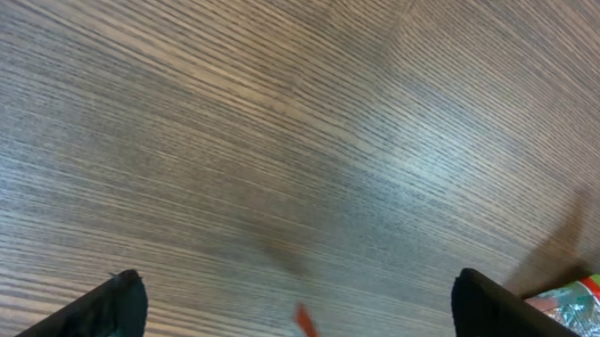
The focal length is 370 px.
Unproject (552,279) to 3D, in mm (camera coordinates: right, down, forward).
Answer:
(224, 99, 326)

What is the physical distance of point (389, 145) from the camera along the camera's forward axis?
0.710 feet

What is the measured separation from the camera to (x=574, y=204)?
29.2 cm

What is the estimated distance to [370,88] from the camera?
0.198 m

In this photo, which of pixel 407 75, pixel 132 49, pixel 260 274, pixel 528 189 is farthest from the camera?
pixel 528 189

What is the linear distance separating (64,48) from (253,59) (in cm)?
7.9

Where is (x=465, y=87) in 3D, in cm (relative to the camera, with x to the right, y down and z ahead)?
(9.8, -4.8, 21.6)

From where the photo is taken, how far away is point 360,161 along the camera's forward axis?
21.5 centimetres

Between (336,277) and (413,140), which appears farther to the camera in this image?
(336,277)

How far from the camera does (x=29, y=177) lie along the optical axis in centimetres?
16.5

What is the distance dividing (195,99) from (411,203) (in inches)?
5.86

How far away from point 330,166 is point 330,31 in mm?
73

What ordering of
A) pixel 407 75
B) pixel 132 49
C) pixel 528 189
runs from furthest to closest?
pixel 528 189 > pixel 407 75 > pixel 132 49

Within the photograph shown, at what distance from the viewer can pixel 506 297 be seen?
75 millimetres

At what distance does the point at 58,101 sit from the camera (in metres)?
0.157

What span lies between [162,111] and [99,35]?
4.0 centimetres

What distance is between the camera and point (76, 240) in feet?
0.604

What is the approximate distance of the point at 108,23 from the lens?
0.495ft

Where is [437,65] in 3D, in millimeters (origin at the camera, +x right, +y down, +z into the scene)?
(77, -58, 205)

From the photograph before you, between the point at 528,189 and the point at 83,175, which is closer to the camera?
the point at 83,175

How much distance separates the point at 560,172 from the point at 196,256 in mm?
264

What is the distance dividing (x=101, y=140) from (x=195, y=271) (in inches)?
3.50

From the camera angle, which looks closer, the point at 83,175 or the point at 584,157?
the point at 83,175
